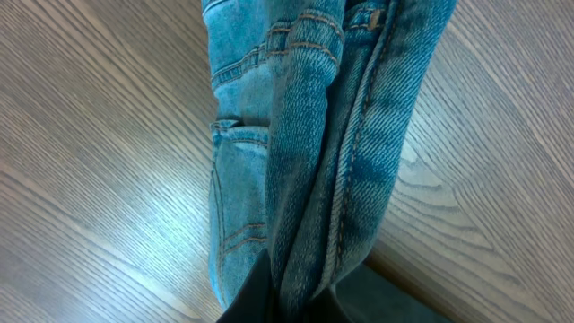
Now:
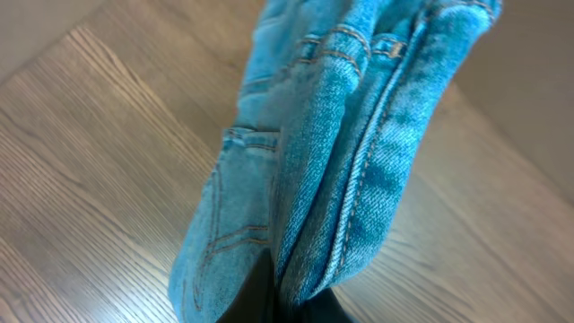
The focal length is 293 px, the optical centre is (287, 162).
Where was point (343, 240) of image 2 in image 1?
moved
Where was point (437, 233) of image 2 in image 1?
[540, 235]
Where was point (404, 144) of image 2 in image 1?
moved
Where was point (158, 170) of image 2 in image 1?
[94, 123]
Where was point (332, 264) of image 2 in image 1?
on the gripper
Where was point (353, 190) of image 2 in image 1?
moved
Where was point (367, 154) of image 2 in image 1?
moved
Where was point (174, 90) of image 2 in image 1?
out of view
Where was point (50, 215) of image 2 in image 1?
out of view
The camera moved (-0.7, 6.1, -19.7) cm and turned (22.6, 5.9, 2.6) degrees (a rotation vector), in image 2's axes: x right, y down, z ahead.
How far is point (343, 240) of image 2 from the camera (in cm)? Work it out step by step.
In image 1: it moved, so can't triangulate
Estimated depth ~ 7.7 cm
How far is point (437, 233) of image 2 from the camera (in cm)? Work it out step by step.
In image 1: (540, 235)
Lens distortion: small
Without the rotation = (540, 235) rotated by (-22.6, -5.9, -2.6) degrees = (537, 352)
Parallax in y = 352 - 233 = 119 px
Pixels from centre = 352 - 162 = 190 px
Depth = (focal length * move down - pixels from centre * move ahead) / parallax = (293 * 6.1 - 190 * (-19.7)) / 119 = (1787.3 - (-3743)) / 119 = 5530.3 / 119 = 46.5 cm
